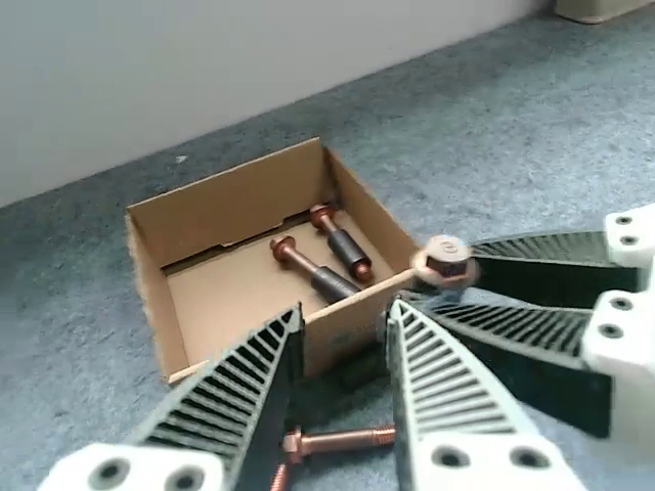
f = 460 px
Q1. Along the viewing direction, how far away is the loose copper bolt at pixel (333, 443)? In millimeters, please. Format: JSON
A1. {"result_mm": 233}

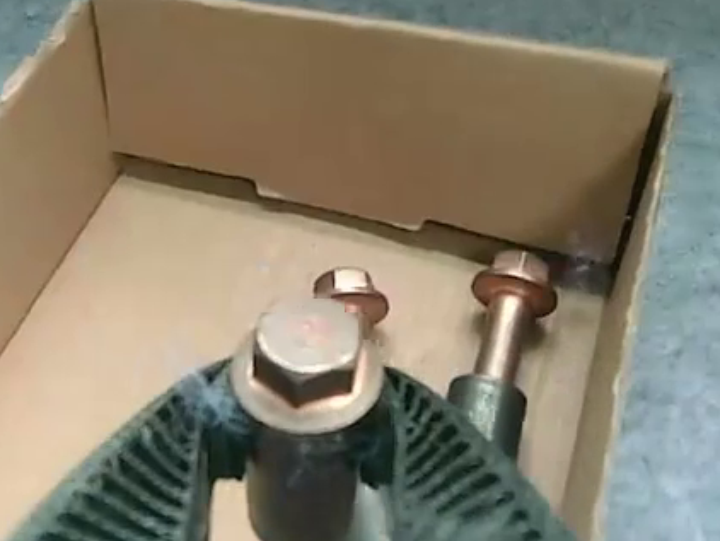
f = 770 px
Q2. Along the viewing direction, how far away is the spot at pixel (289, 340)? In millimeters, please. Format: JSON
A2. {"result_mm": 101}

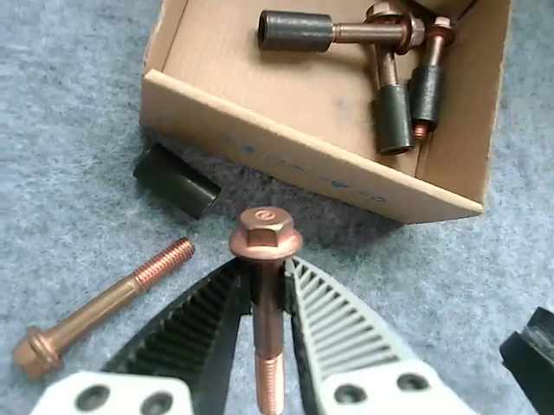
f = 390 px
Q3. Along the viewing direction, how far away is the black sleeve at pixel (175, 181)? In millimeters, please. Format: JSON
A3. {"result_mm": 164}

